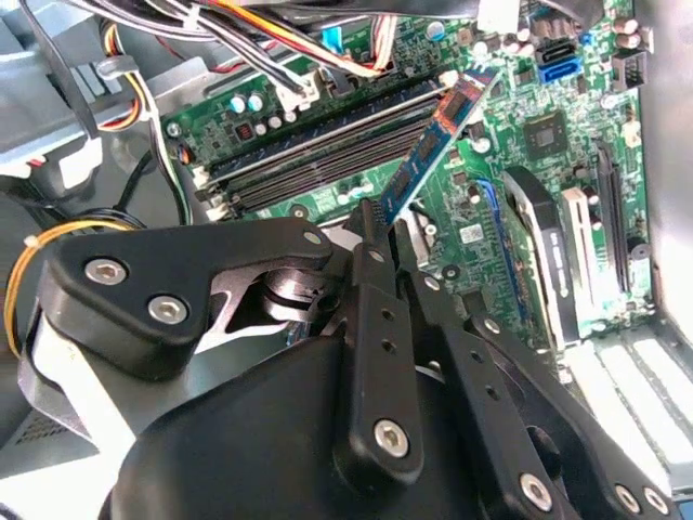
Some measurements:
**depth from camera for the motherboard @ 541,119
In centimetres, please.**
The camera is 22.8cm from the motherboard @ 541,119.

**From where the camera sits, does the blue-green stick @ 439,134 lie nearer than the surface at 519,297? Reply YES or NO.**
YES.

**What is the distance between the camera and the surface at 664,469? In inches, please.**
8.7in from the camera.

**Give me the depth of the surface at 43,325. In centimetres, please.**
It's about 7.4cm away.

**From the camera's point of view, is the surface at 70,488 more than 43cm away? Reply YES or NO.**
NO.

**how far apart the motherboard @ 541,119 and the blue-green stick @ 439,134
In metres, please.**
Roughly 0.108m.

